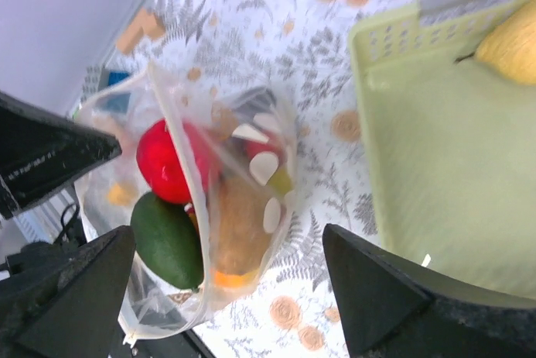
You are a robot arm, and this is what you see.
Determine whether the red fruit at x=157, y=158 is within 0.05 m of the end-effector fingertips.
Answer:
no
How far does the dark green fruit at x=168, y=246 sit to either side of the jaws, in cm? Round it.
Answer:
5 cm to the left
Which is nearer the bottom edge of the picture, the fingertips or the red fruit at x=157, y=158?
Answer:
the fingertips
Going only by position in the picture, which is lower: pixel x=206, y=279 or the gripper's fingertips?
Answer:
pixel x=206, y=279
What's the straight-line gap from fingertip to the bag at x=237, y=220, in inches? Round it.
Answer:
5 in
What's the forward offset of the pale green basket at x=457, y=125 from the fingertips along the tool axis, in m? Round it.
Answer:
0.19 m
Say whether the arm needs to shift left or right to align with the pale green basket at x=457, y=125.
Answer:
right
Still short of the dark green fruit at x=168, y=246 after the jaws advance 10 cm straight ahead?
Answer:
no
